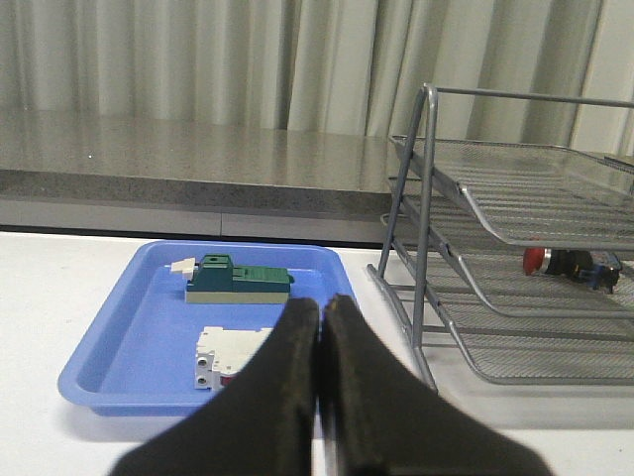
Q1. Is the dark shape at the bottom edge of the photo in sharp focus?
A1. No, it's blurry.

Q2. how much deeper in the frame is the spot at (161, 66) than the spot at (138, 387)
(Unit: inches) No need to be exact. Just the number.
A2. 31

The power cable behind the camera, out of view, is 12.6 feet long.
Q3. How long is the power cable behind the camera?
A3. The power cable is 12.6 feet long.

Q4. What distance separates the spot at (203, 35) from the camera? (Unit: inches) No need to be exact. Just the number.
A4. 48

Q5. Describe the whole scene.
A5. A blue tray sits on a white surface and holds a green block-like object and a white one. To its right is a grey metal rack with tilted shelves, with a red and black object on it. Behind them are a long grey ledge and a pale, ridged backdrop, and a dark, blurry shape juts in from the bottom edge.

